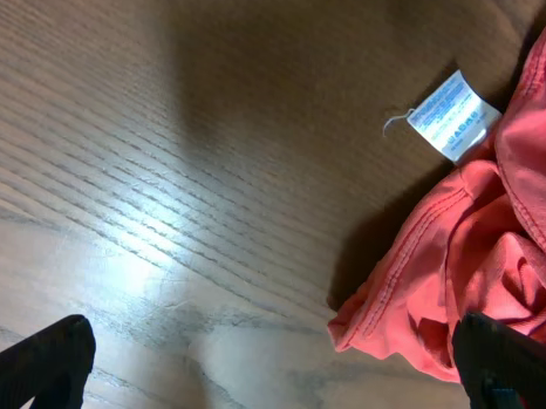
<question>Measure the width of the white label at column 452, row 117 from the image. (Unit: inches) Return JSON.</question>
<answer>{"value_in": 1.3}</answer>
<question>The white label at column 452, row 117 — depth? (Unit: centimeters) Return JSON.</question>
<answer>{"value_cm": 18.8}</answer>
